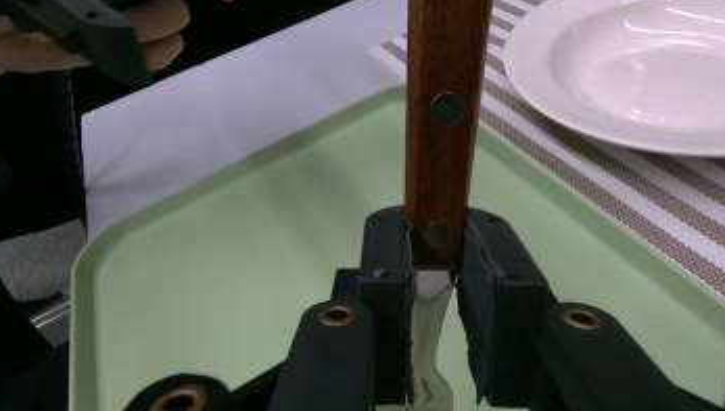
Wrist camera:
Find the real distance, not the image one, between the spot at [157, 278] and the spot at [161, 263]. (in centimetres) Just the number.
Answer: 1.2
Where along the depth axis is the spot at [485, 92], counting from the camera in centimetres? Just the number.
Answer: 33.3
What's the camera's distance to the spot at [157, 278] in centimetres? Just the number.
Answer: 28.3
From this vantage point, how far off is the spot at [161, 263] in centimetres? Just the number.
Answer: 29.1
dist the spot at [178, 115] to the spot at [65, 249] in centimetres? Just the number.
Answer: 129.7
